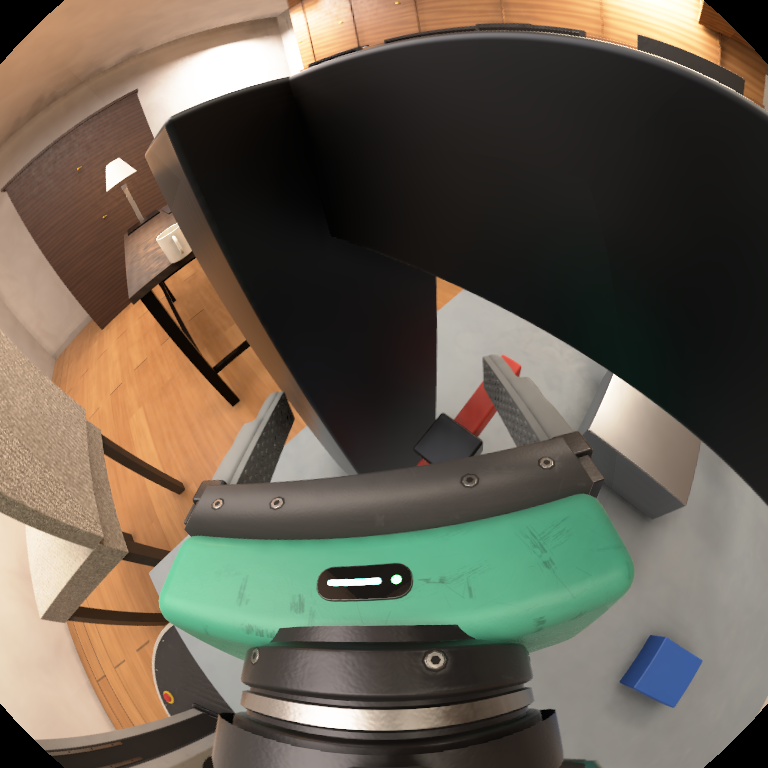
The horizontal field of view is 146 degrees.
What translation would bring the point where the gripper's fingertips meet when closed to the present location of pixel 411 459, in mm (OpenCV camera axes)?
(24, 63, 93)

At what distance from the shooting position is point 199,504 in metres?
0.075

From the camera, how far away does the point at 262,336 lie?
96 millimetres

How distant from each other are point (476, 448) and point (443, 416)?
2.8 cm

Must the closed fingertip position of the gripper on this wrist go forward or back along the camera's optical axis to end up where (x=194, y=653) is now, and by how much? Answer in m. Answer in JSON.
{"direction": "forward", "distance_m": 0.027}

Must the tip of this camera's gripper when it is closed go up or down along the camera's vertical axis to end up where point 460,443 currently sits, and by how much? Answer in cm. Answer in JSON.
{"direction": "down", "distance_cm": 3.2}

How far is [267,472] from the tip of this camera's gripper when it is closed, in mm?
75

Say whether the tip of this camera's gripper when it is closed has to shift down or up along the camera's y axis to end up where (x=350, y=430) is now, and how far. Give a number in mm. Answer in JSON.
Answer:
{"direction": "down", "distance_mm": 21}

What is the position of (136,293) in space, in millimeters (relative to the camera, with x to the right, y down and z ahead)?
(-792, -290, 704)

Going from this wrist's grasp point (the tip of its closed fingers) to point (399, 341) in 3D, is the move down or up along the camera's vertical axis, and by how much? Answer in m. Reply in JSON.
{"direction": "up", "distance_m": 0.023}

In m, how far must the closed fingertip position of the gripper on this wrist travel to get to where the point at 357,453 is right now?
0.041

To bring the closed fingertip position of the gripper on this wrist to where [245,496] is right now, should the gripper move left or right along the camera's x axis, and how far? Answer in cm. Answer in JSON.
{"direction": "left", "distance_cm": 4.0}

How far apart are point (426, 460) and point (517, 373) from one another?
0.259ft

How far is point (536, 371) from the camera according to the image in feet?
1.140

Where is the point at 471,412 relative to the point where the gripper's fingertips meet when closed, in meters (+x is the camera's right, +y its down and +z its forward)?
(0.053, 0.014, 0.012)

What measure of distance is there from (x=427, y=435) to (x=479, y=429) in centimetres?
3.3

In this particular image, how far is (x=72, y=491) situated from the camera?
390 mm

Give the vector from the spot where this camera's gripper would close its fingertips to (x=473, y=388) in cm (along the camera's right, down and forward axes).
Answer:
(10.6, 0.2, 18.2)

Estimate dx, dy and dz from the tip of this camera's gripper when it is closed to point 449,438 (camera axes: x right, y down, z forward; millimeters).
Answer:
(39, 29, 7)

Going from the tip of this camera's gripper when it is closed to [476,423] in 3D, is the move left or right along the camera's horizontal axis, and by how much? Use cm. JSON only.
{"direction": "right", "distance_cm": 5.5}
